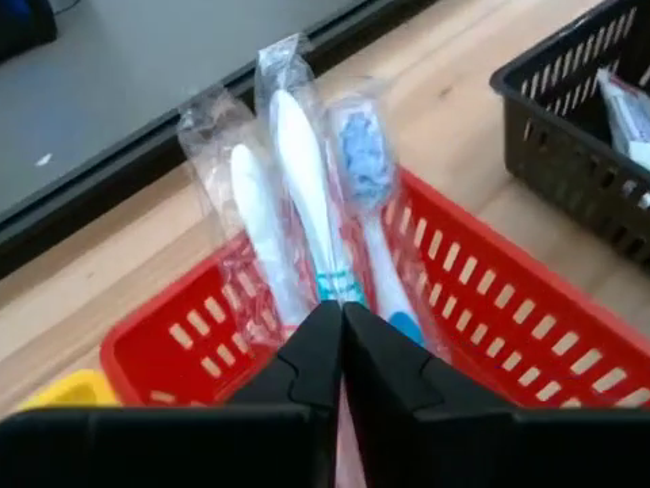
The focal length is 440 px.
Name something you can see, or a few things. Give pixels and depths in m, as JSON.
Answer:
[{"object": "red bin", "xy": [517, 344], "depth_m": 0.144}]

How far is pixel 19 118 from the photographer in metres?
1.519

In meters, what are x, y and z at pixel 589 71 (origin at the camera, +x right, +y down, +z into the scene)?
(0.122, -0.079, 0.207)

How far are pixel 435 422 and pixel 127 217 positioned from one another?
0.206 meters

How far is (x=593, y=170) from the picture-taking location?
160mm

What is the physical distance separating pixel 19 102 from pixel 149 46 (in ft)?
1.719

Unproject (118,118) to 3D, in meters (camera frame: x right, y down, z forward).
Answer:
(-0.709, -0.429, 1.466)

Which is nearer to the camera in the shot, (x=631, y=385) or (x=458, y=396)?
(x=458, y=396)

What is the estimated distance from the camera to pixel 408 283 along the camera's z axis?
14.3 cm

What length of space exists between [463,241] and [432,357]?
72mm

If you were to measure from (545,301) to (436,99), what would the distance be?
0.490 feet

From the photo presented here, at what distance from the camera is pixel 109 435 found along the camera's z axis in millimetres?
34

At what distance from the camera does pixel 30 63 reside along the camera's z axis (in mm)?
1692

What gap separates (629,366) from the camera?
11.7 centimetres

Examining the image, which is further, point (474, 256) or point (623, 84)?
point (623, 84)

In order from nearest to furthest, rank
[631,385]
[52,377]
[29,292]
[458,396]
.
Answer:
[458,396], [631,385], [52,377], [29,292]

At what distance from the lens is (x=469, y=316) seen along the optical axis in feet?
0.532

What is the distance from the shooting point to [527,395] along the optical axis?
0.503 ft
